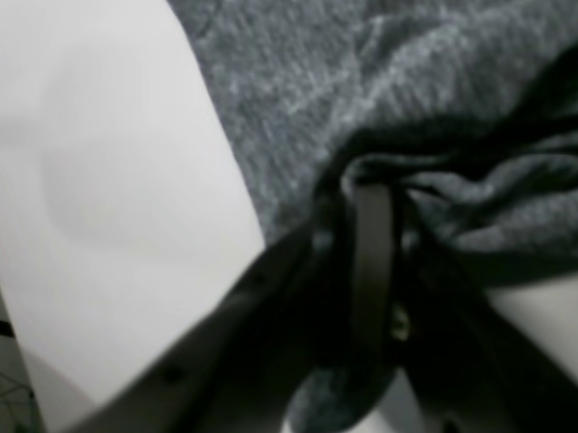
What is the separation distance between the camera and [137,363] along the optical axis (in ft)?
0.779

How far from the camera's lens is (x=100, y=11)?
0.771ft

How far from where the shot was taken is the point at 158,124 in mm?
212

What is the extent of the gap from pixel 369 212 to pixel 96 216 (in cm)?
19.5

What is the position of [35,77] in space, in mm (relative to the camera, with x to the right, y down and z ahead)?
(-146, -81, 283)

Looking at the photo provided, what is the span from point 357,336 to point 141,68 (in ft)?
0.577

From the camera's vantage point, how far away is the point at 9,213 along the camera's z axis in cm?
31.1

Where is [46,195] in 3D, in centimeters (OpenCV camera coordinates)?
(-14.3, -1.2, 28.4)

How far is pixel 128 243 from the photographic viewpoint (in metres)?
0.234

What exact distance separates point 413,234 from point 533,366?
40 mm

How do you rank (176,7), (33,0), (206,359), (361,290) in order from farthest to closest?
(33,0) → (176,7) → (361,290) → (206,359)

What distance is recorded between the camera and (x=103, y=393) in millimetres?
259

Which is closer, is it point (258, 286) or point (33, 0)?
point (258, 286)

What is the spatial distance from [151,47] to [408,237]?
16.8 cm

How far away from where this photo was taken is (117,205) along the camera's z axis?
238mm

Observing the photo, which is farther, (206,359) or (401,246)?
(401,246)

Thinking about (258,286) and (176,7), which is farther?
(176,7)

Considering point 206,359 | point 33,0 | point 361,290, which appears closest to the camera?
point 206,359

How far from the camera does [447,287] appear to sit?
0.256 ft

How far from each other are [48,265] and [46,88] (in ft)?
0.344

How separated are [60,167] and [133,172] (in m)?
0.070

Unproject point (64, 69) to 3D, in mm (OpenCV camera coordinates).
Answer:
(-121, -80, 262)

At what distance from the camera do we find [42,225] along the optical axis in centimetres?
28.9
